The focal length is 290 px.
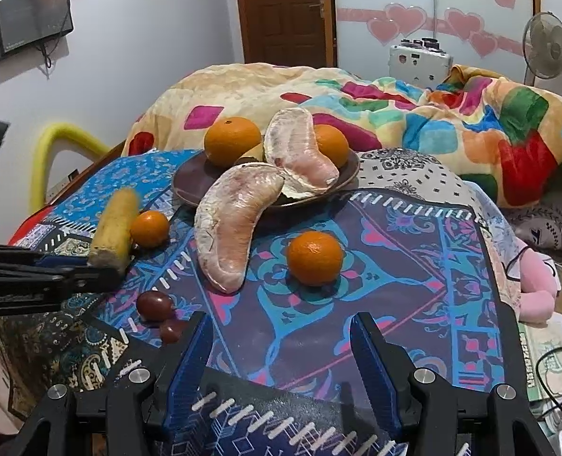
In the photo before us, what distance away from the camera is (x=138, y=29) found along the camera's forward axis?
132.2 centimetres

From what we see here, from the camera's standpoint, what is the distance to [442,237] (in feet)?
0.698

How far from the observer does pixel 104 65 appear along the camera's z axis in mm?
1181

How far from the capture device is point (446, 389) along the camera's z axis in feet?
0.207

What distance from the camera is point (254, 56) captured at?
2.495 m

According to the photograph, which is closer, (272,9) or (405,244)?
(405,244)

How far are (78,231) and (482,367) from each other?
0.379m

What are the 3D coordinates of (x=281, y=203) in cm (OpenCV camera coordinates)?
(0.0, -1.9, 22.6)

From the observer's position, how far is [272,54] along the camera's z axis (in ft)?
8.008

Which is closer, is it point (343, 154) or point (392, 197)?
point (392, 197)

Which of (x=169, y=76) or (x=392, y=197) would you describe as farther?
(x=169, y=76)

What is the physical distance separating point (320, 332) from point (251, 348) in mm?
40

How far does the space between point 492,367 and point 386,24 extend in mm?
2119

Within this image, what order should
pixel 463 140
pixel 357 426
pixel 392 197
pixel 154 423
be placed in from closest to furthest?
1. pixel 154 423
2. pixel 357 426
3. pixel 392 197
4. pixel 463 140

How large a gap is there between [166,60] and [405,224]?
2.022 m

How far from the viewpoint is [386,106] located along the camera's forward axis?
2.042ft

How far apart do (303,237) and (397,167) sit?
7.34 inches

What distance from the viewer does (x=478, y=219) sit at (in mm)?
228

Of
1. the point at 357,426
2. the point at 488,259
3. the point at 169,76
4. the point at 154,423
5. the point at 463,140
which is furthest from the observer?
the point at 169,76

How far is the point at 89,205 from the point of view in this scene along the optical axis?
1.050 feet

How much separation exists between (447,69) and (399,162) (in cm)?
150.9

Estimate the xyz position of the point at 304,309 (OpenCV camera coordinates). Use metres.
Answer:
(0.014, 0.049, 0.173)

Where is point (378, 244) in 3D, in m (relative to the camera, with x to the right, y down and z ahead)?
(0.075, 0.012, 0.217)
